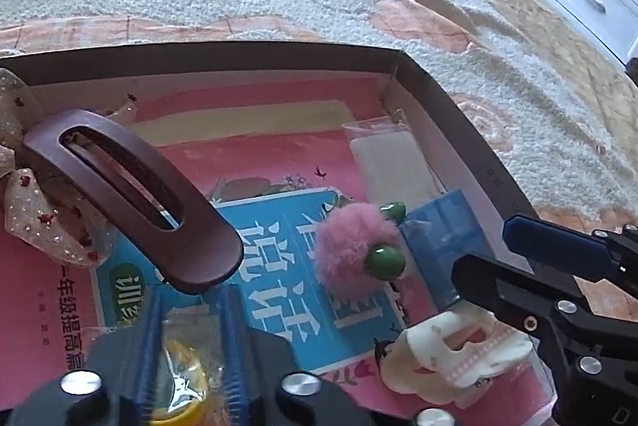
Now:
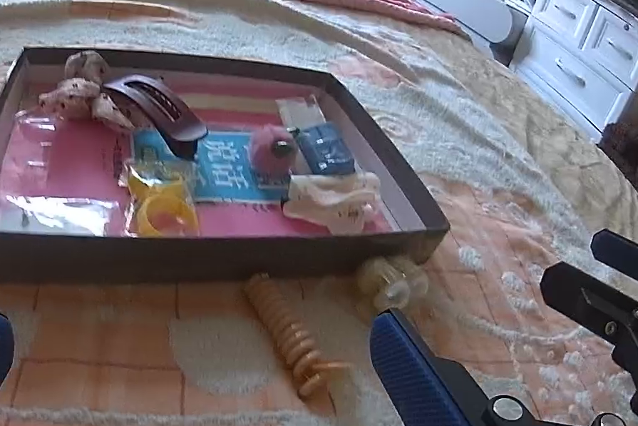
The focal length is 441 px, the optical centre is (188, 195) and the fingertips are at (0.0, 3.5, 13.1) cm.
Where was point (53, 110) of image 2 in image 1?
out of view
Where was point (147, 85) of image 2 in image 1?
[103, 140]
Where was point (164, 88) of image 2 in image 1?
[136, 141]
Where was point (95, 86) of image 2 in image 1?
[5, 157]
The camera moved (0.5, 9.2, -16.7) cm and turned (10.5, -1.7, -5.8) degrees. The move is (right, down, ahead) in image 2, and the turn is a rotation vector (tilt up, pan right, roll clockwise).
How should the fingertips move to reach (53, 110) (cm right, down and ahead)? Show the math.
Match in image 1: out of view, so can't triangulate
Depth ≈ 31.4 cm
Right of the camera ≈ -10.0 cm
Down from the camera ≈ -6.3 cm
Offset = (right, down, depth) − fingertips = (-10.0, -6.3, 31.4) − (0.0, 3.5, 13.1) = (-10.0, -9.8, 18.3) cm
Between the fingers? no
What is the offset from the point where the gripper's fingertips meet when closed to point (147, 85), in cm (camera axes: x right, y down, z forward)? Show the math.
Match in image 1: (103, 140)
Lens distortion: small
Corrected for the turn = (103, 140) rotated by (-10.5, 1.7, 5.8) degrees = (119, 214)
Shift in y = 214 − 85 = 129 px
Pixels from centre = 214 − 195 = 19 px
Depth = (focal length × move down − pixels from centre × move ahead) / shift = (441 × 9.2 − 19 × (-16.7)) / 129 = (4057.2 − (-317.3)) / 129 = 4374.5 / 129 = 33.9 cm
Right of the camera = (x − centre x) × depth / focal length = (147 − 188) × 33.9 / 441 = -3.2 cm
Down from the camera = (y − centre y) × depth / focal length = (85 − 195) × 33.9 / 441 = -8.5 cm
Offset = (right, down, depth) − fingertips = (-3.2, -8.5, 33.9) − (0.0, 3.5, 13.1) = (-3.2, -12.0, 20.8) cm
Between the fingers? no
